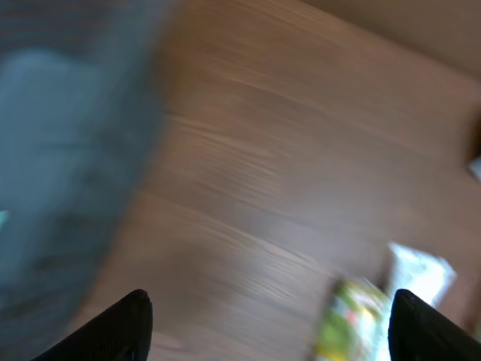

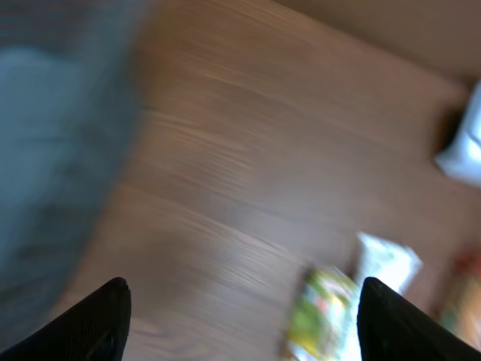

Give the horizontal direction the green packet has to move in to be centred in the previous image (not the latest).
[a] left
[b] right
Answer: a
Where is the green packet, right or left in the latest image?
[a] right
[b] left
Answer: a
